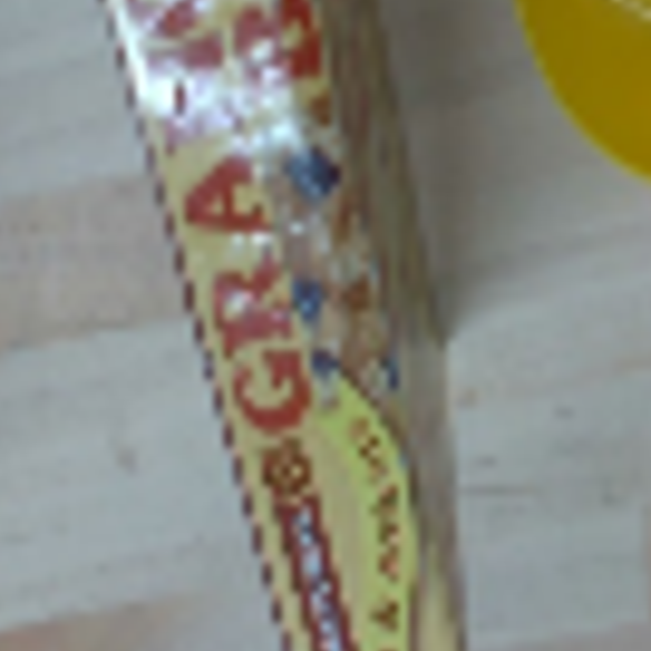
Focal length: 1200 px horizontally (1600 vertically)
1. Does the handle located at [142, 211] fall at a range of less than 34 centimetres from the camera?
not found
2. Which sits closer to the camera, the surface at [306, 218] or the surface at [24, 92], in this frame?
surface at [306, 218]
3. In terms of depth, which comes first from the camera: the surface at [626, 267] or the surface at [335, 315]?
surface at [335, 315]
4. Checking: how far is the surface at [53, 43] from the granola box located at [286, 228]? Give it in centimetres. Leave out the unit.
15.9
